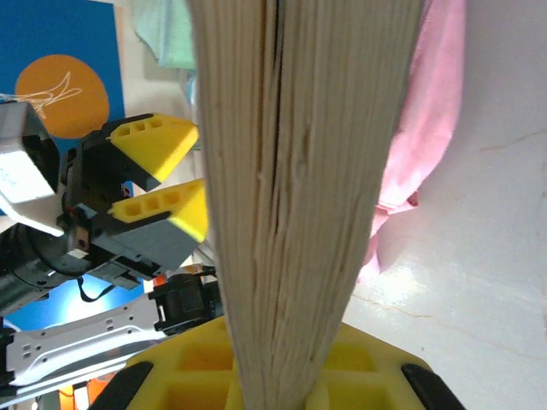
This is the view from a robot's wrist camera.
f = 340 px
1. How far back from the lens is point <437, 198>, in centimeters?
Point <437, 198> has a depth from the camera of 24.5 centimetres.
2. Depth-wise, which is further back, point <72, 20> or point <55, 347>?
Of point <72, 20> and point <55, 347>, the more distant from the viewpoint is point <72, 20>.
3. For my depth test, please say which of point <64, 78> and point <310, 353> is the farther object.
Checking point <64, 78> against point <310, 353>, the farther from the camera turns out to be point <64, 78>.
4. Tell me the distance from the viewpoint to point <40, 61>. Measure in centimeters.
The distance from the camera to point <40, 61> is 64.2 centimetres.
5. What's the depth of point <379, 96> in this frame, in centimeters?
Point <379, 96> is at a depth of 5.0 centimetres.
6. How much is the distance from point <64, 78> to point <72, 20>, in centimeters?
Point <72, 20> lies at a distance from point <64, 78> of about 11.4 centimetres.
